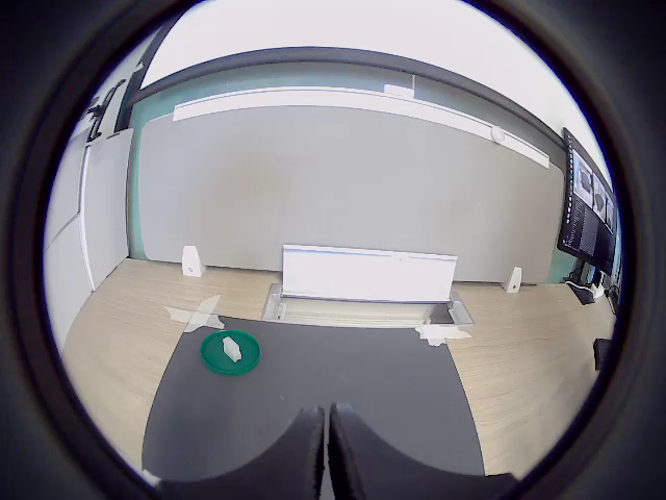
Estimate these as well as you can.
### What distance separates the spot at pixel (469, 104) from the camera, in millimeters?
420 mm

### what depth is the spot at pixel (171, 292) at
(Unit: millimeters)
456 mm

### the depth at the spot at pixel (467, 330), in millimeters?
427 mm

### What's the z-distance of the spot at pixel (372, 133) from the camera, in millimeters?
422 mm

